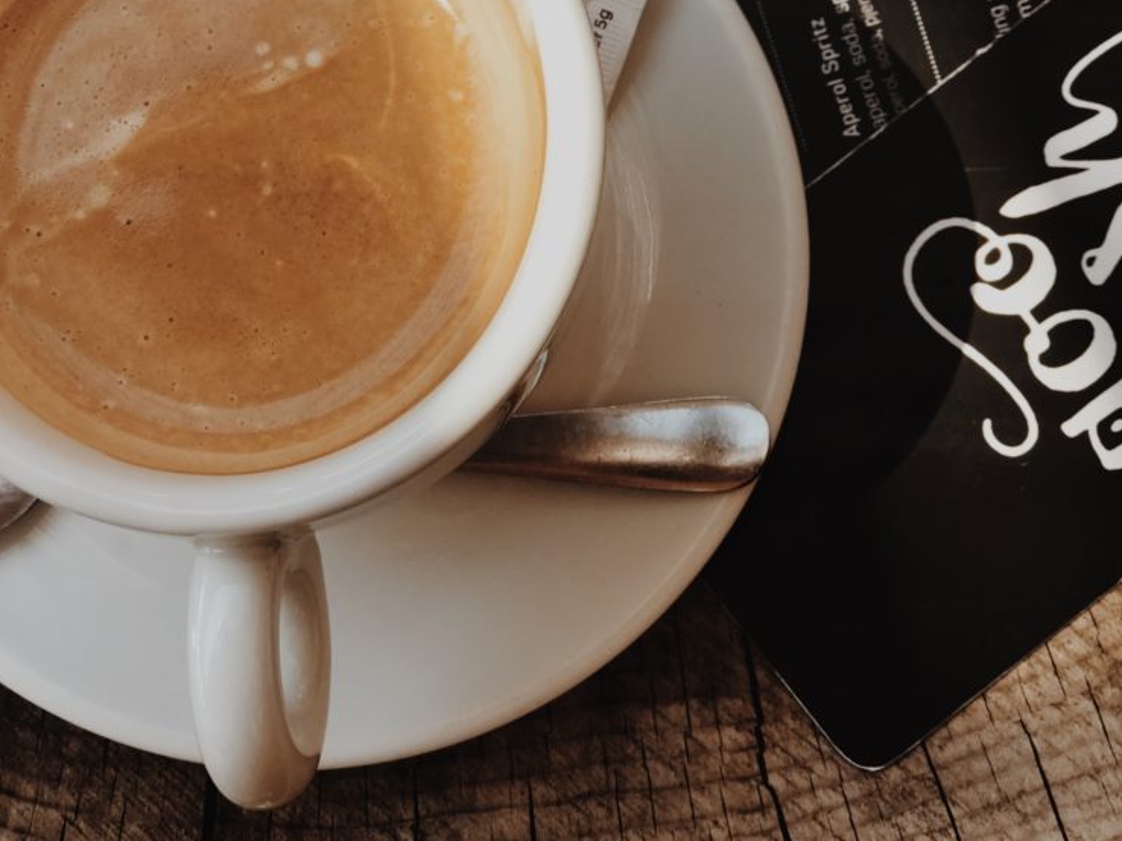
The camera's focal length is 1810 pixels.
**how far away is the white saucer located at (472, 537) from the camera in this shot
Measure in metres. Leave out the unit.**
0.262

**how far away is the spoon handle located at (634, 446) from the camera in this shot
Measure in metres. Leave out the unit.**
0.256

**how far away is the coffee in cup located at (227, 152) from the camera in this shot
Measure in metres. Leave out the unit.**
0.245

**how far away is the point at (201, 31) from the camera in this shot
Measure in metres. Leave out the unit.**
0.251

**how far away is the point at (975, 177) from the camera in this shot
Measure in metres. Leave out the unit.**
0.286

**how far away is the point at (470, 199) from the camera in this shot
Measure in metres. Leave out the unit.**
0.250

